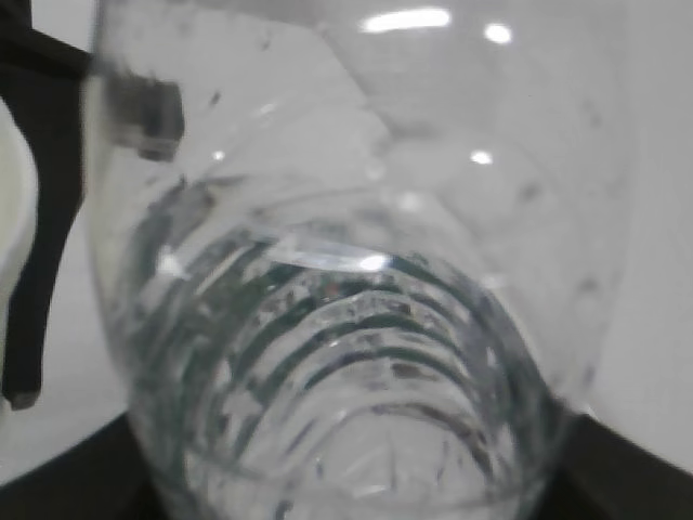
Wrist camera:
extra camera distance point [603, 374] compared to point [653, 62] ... 73 millimeters
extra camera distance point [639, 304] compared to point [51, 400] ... 166 millimeters
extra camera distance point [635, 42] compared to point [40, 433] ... 157 millimeters
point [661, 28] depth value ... 467 millimeters
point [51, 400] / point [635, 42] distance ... 545 millimeters
